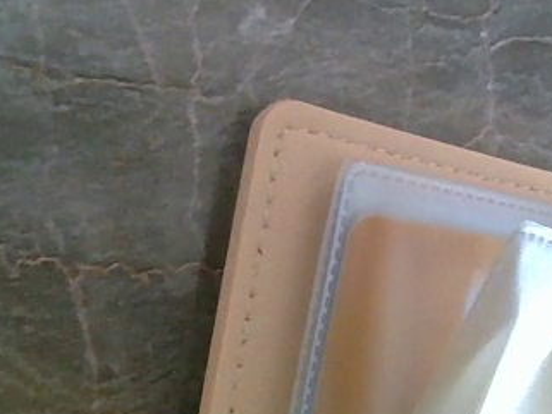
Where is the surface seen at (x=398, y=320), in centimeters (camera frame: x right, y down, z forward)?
(1.7, 1.6, 9.4)

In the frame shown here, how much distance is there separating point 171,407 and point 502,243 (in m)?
0.054

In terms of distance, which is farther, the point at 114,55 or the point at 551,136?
the point at 551,136

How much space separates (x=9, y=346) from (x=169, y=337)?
19 mm

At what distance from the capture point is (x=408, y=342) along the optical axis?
0.095m

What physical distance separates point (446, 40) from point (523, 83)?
1.5cm

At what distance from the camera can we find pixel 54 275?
85 millimetres

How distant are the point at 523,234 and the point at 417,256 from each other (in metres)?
0.017

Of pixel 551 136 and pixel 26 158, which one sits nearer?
pixel 26 158

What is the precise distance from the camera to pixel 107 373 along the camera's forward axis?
8.8 centimetres

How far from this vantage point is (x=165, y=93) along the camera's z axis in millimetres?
87

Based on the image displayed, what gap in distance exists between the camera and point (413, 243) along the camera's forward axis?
96 mm

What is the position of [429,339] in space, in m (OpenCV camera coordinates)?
(0.022, 0.019, 0.096)

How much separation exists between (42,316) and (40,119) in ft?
0.079

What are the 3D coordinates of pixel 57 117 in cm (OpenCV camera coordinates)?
(-2.6, -1.1, 8.3)

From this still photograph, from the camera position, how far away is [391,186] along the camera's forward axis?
95mm

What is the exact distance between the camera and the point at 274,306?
0.091 m

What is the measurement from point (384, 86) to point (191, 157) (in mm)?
29

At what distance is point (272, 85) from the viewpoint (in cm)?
9.1

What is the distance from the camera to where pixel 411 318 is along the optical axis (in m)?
0.095
